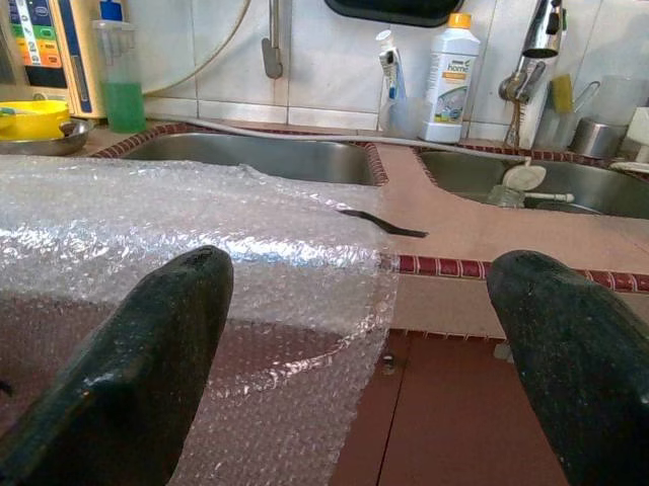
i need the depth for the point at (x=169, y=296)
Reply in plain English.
In camera coordinates, the point at (x=169, y=296) has a depth of 2.9 in.
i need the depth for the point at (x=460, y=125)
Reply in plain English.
In camera coordinates, the point at (x=460, y=125) has a depth of 30.3 in.
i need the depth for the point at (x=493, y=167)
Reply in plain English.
In camera coordinates, the point at (x=493, y=167) has a depth of 30.5 in.
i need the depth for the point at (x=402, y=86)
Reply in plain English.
In camera coordinates, the point at (x=402, y=86) has a depth of 28.3 in.
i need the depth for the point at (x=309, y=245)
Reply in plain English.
In camera coordinates, the point at (x=309, y=245) has a depth of 13.6 in.
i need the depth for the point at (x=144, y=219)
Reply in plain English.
In camera coordinates, the point at (x=144, y=219) has a depth of 14.2 in.
